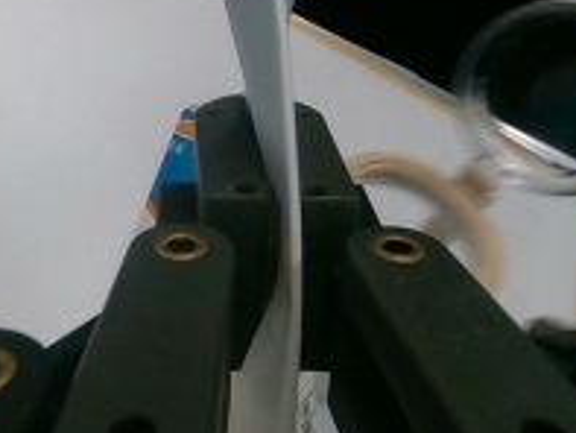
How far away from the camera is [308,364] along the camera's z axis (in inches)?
3.65

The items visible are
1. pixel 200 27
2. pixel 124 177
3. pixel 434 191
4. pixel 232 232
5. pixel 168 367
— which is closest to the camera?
pixel 168 367

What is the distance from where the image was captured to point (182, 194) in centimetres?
9.8

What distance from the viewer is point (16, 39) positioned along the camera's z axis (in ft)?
1.236

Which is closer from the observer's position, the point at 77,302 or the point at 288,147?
the point at 288,147

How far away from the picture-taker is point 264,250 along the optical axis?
89 millimetres

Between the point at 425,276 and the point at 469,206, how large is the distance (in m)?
0.223

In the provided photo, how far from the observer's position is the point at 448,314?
70 millimetres

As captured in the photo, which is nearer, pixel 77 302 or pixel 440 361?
pixel 440 361

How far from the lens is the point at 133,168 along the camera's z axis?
0.352 meters

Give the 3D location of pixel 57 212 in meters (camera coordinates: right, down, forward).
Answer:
(-0.119, -0.002, 0.315)

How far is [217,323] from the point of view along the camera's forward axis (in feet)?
0.217

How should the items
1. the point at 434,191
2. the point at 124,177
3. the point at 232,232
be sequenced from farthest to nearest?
the point at 124,177 > the point at 434,191 > the point at 232,232

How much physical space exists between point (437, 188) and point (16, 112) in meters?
0.230

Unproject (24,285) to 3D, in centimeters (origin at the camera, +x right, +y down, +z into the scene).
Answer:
(-12.2, 3.2, 28.6)

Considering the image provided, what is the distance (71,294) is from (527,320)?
26.2 centimetres

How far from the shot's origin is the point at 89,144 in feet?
1.145

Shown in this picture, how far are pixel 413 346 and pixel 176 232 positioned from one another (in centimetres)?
3.3

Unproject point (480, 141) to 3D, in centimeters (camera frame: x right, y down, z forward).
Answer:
(8.5, -3.4, 29.3)

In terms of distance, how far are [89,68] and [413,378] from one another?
1.203 feet

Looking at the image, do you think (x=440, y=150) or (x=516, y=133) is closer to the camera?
(x=516, y=133)

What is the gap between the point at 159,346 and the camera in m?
0.062

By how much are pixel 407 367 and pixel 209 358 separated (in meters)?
0.020
